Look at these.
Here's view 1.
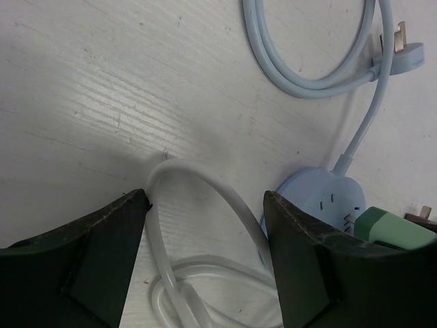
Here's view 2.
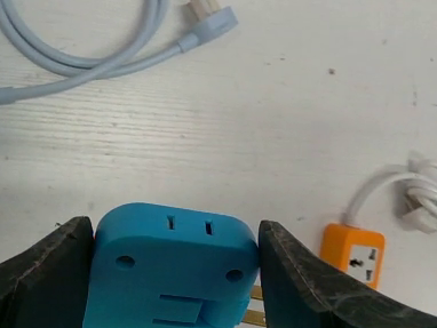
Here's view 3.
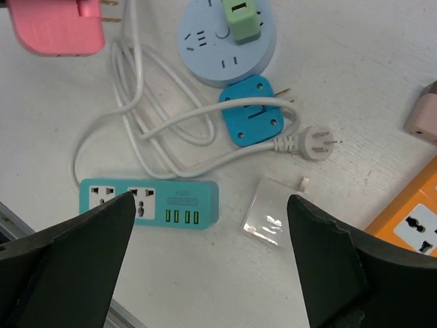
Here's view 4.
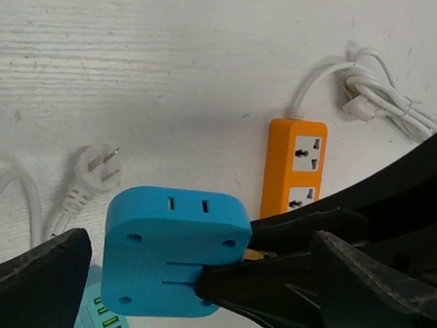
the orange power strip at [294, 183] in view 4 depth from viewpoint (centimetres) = 39.4
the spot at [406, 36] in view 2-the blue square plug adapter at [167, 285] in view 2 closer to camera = blue square plug adapter at [167, 285] in view 2
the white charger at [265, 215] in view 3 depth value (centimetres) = 27.7
